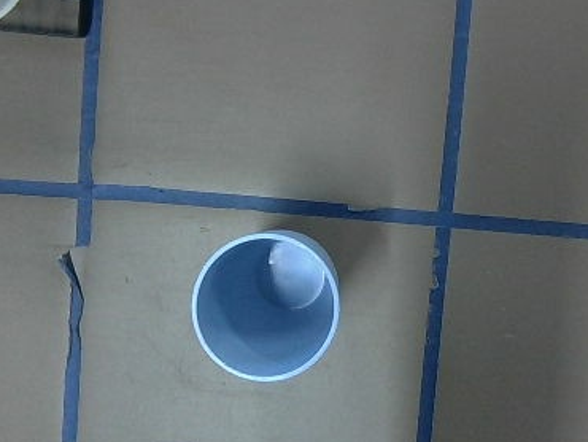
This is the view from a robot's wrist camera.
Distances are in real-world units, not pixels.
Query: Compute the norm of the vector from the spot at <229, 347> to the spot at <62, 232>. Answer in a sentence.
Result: It's about 16.4 centimeters.
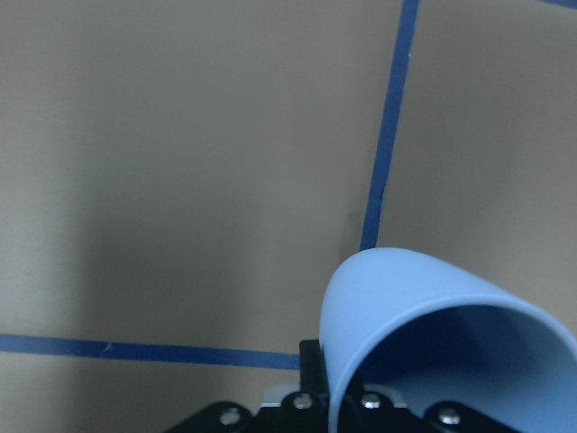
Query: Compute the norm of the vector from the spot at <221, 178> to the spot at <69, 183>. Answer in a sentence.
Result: It's about 7.8 centimeters.
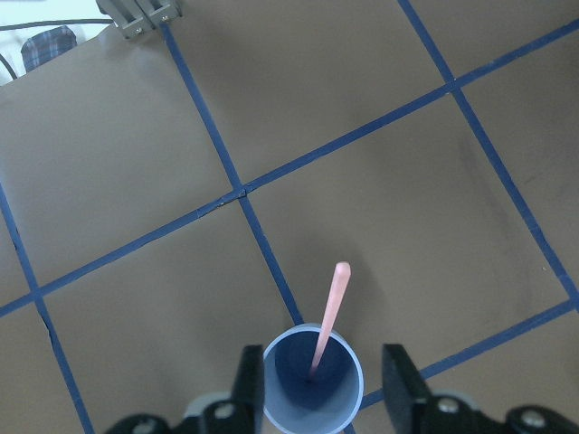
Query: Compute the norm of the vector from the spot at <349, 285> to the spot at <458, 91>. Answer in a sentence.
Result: It's about 22.4 centimeters.
